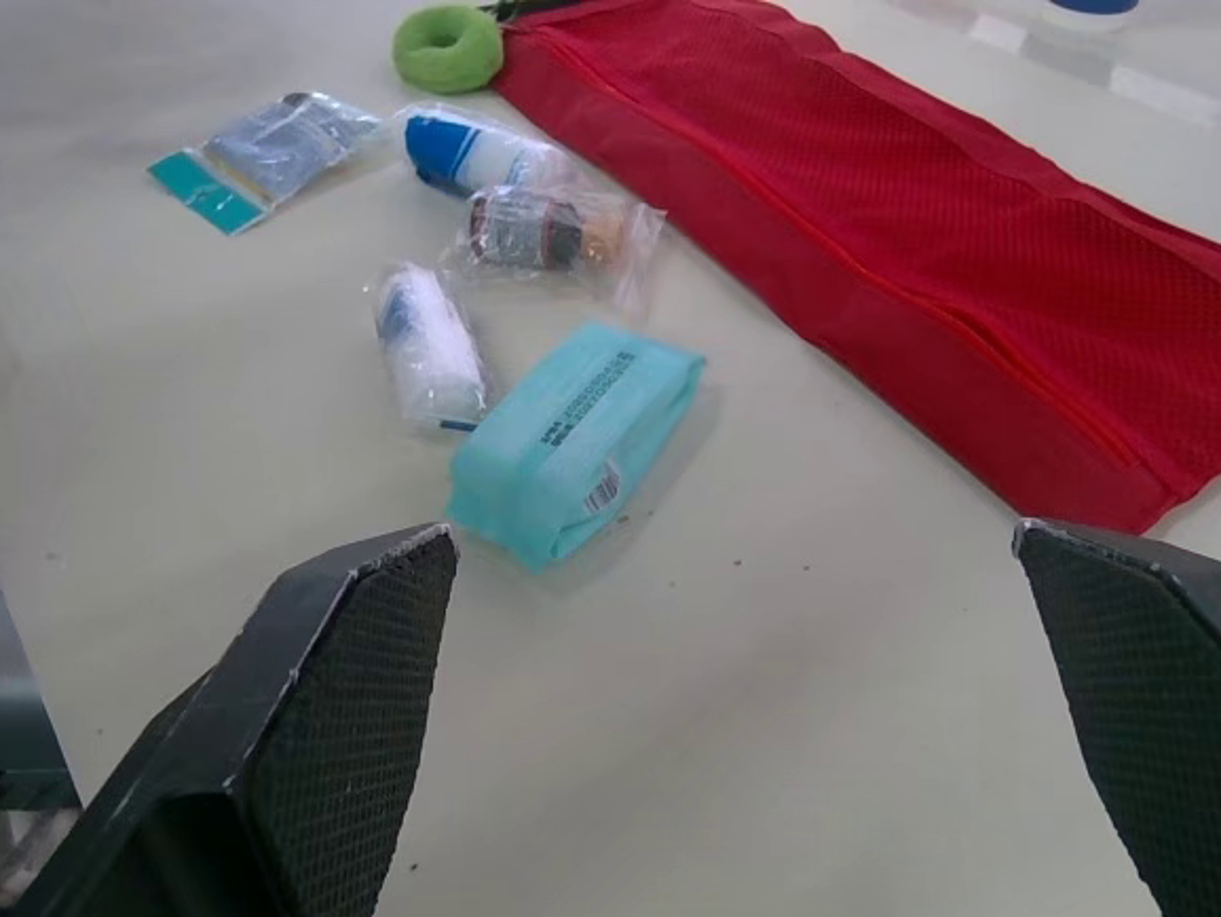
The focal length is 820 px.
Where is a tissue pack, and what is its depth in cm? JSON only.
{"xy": [575, 438], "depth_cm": 25.2}
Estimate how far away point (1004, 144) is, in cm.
39.6
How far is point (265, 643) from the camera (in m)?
0.07
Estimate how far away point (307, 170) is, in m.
0.41
